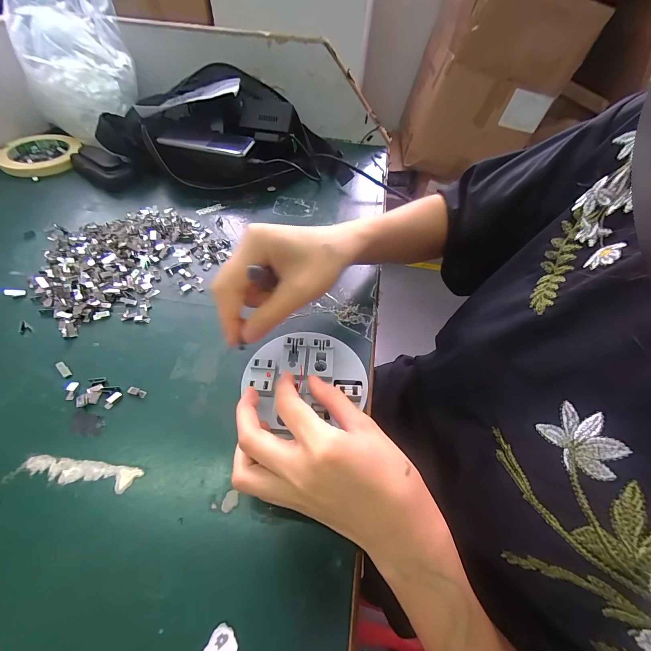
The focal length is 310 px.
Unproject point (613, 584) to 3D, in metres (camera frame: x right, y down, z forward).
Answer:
(0.133, 0.119, 0.140)

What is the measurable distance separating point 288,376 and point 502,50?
1376 millimetres

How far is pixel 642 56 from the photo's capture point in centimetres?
97.1

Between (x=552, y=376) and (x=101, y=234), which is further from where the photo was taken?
(x=101, y=234)

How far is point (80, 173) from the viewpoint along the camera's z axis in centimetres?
45.9

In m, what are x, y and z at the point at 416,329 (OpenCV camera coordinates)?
(0.462, 0.020, 1.561)

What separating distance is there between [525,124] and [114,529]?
1579mm

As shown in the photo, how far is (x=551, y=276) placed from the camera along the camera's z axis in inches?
8.39

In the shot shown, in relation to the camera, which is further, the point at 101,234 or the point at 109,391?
the point at 101,234

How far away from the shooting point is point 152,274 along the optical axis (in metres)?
0.341

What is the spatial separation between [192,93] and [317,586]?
0.640 m

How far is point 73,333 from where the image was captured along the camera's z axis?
292mm

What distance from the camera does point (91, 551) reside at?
0.197 m

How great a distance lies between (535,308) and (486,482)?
126mm

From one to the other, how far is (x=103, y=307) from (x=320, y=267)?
0.235m

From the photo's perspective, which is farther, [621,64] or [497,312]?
[621,64]

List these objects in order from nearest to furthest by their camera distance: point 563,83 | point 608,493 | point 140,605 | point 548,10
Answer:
point 608,493 < point 140,605 < point 548,10 < point 563,83

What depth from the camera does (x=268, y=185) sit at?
449 millimetres

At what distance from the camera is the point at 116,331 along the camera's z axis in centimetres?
29.8

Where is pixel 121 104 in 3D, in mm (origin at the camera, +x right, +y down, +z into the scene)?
(-306, -332, 472)

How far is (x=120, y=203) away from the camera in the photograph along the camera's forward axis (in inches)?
17.00

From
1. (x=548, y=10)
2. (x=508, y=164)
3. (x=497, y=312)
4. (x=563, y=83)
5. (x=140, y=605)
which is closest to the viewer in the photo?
(x=140, y=605)

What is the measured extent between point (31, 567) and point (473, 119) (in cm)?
151.3
